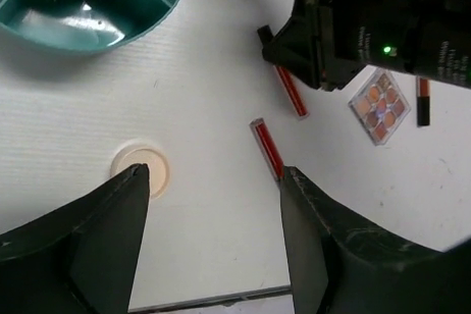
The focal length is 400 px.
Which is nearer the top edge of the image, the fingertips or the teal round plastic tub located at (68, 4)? the teal round plastic tub located at (68, 4)
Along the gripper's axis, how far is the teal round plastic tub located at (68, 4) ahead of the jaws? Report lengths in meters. about 0.18 m
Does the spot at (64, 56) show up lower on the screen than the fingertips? no
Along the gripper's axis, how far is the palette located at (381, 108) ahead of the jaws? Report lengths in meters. about 0.24 m
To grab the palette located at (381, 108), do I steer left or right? right
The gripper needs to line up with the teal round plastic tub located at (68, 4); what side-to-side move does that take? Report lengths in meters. 0.12 m to the left
